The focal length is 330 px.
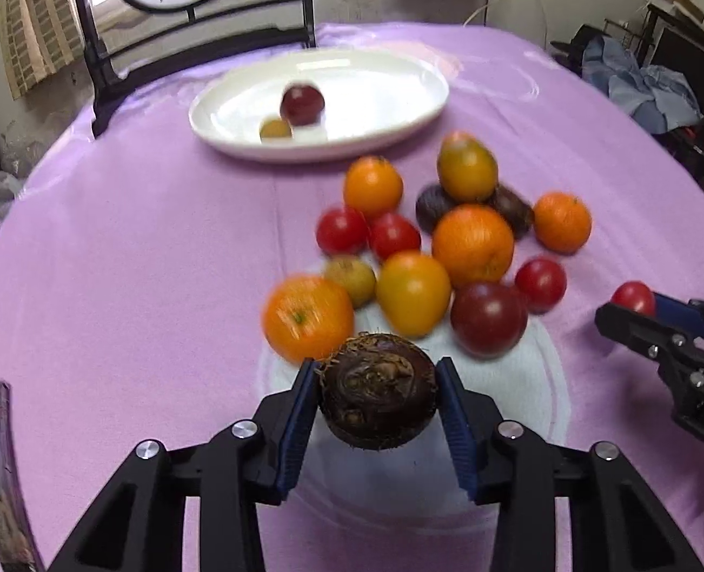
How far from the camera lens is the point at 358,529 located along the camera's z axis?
0.116 m

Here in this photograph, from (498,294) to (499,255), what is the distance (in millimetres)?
25

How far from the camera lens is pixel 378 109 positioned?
29.2 cm

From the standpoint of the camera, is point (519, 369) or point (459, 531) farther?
point (519, 369)

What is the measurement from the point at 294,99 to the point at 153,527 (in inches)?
11.54

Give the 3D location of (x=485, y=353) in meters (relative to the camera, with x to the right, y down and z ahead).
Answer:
(0.063, 0.032, 0.145)

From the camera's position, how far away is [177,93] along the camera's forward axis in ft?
1.206

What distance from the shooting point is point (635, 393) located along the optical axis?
0.441ft

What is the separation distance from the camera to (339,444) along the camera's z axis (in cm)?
13.9

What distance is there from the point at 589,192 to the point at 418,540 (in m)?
0.288

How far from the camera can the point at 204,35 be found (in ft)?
2.509

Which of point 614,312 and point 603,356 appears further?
point 603,356

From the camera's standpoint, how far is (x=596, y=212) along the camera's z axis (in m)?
0.214

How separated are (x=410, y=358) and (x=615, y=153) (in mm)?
359

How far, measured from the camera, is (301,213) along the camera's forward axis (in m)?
0.219

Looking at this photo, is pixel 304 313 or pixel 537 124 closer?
pixel 304 313

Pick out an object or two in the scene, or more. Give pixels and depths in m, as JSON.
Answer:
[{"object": "dark red plum", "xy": [488, 319], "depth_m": 0.138}, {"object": "small yellow fruit", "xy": [276, 130], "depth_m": 0.254}, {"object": "yellow-orange fruit", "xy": [413, 292], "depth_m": 0.150}, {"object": "white oval plate", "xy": [381, 141], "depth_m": 0.228}, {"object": "purple tablecloth", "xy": [112, 253], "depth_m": 0.210}, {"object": "brown hairy taro", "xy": [378, 391], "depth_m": 0.101}]

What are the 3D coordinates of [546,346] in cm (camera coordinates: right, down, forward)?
(10.7, 3.4, 15.9)
